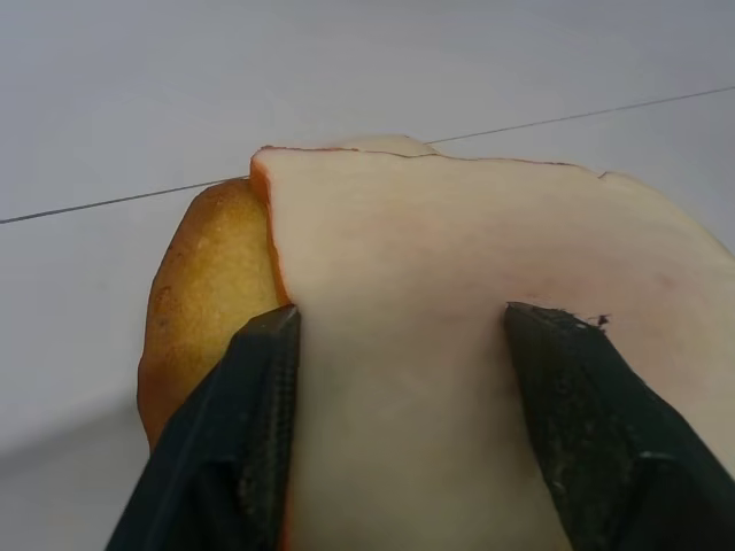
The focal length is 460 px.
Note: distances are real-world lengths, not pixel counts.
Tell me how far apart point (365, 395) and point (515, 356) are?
1.30 inches

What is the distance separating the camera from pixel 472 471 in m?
0.09

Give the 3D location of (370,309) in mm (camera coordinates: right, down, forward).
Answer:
(1, 7, 100)

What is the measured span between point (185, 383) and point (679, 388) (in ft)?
0.36

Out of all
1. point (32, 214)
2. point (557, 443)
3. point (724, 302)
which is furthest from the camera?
point (32, 214)

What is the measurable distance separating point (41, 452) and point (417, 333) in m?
0.09

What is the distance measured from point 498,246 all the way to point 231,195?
7.0cm

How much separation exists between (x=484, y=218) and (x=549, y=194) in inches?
1.10

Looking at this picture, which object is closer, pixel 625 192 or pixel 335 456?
pixel 335 456

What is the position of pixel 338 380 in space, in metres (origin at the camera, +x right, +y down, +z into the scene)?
(-0.006, 0.021, 0.091)

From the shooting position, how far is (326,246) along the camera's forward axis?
4.24 inches

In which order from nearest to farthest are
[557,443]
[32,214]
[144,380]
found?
[557,443] < [144,380] < [32,214]

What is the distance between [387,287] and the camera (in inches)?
4.06

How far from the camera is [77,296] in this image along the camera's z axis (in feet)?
0.41

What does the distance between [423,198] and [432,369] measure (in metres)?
0.05

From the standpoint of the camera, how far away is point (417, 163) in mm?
131

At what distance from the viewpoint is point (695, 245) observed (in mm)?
133

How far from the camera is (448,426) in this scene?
0.09m

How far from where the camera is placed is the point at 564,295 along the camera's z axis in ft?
0.36

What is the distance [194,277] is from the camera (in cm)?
10.3

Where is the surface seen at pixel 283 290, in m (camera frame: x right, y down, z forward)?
(-0.019, 0.003, 0.101)

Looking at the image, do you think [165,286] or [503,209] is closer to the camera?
[165,286]

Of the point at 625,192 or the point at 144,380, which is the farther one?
the point at 625,192
